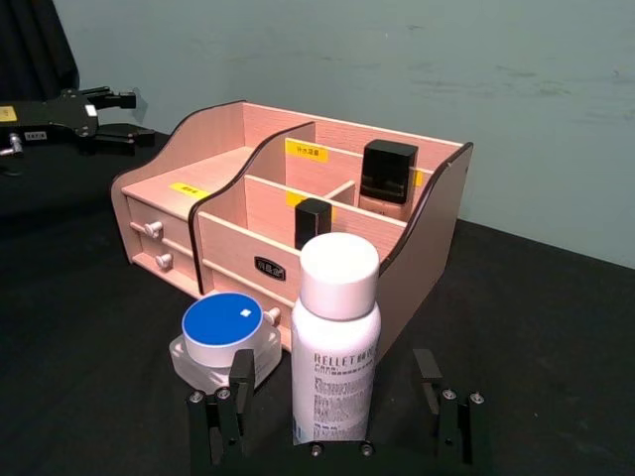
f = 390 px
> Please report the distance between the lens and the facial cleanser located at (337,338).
17.1cm.
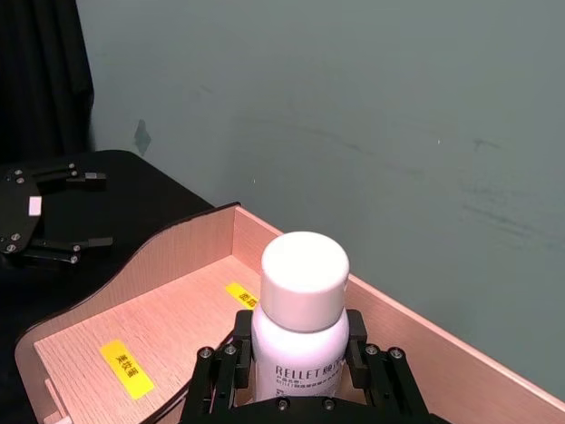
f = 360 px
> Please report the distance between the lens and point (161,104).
65.1cm.
